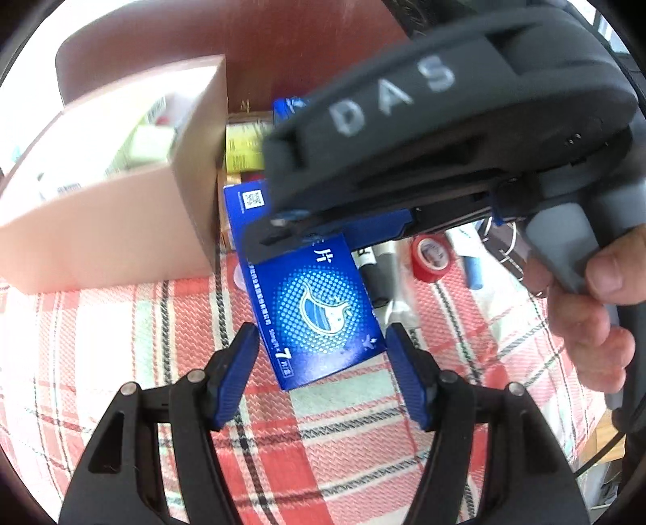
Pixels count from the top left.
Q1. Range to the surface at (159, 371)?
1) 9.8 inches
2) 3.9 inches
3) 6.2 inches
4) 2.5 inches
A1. 3

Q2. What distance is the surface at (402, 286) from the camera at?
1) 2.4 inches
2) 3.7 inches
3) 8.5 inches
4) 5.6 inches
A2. 3

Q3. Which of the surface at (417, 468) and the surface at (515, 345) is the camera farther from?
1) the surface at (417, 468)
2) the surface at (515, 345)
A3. 2

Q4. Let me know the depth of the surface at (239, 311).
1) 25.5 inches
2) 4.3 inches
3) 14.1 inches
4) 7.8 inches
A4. 4

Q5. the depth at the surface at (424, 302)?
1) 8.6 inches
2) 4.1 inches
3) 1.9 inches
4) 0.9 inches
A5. 1

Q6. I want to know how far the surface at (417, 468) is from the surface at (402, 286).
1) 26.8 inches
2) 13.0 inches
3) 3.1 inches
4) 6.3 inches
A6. 4

